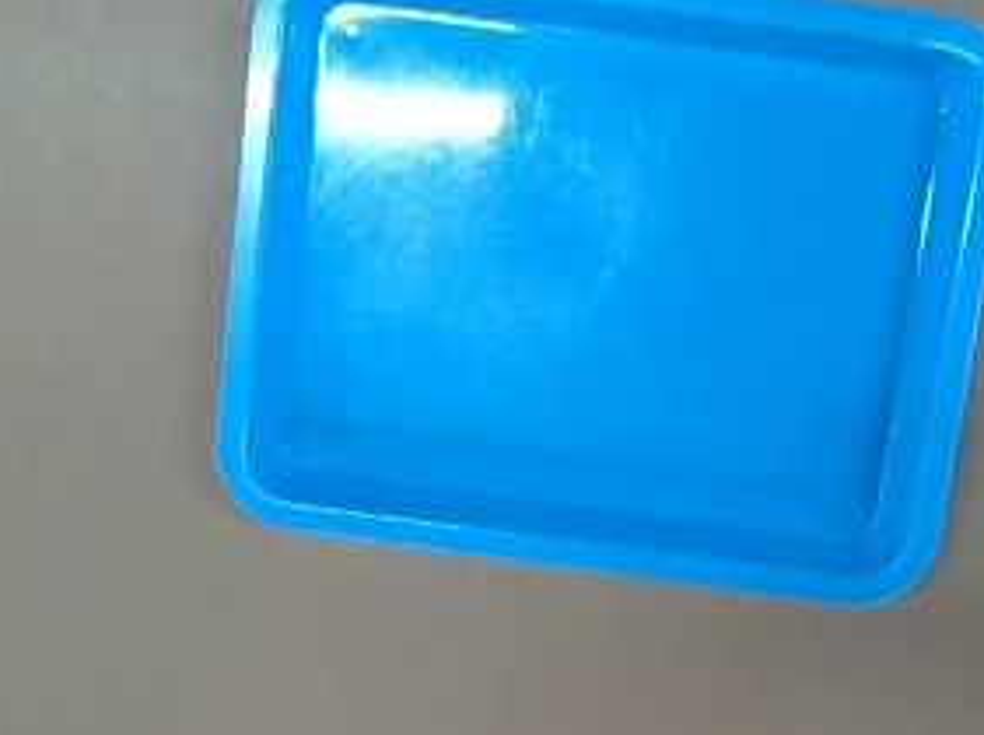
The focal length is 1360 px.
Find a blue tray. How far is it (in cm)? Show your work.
Location: (611, 253)
Edge pixels: (238, 220), (977, 320)
Apparent size = sqrt((977 - 238)^2 + (320 - 220)^2) = 746 px
True size ≈ 33.2 cm
Depth = focal length * true size / apparent size = 1360 * 33.2 / 746 = 60.5 cm
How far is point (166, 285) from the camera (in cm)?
63.5
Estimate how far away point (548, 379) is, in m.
0.641
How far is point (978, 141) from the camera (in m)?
0.593
